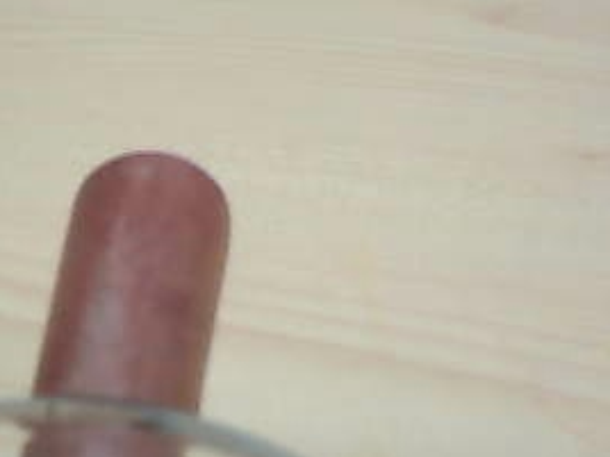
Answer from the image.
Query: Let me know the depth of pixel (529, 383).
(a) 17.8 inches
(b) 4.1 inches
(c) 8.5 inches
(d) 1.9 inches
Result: (c)
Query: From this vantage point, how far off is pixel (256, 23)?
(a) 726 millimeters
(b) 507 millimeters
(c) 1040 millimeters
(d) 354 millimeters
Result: (d)
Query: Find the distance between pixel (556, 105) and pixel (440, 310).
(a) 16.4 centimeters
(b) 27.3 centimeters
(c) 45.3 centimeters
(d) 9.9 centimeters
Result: (d)
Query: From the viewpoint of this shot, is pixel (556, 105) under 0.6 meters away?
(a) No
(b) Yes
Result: (b)
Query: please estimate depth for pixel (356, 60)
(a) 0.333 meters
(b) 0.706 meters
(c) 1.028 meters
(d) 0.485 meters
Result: (a)
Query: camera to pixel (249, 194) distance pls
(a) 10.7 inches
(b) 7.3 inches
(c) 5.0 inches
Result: (a)
